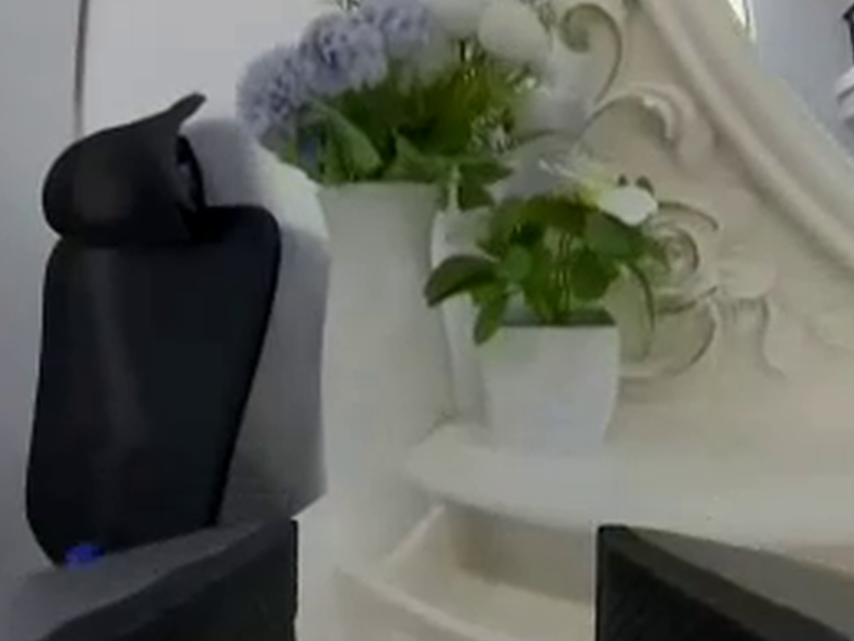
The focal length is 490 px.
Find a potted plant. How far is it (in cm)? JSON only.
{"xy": [544, 273], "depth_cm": 21.8}
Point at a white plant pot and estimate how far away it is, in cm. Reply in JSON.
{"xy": [551, 384], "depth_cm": 22.8}
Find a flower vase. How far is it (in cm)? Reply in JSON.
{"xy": [384, 341], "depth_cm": 28.9}
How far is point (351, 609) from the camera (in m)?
0.175
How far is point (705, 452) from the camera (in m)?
0.231
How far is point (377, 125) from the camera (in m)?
0.251
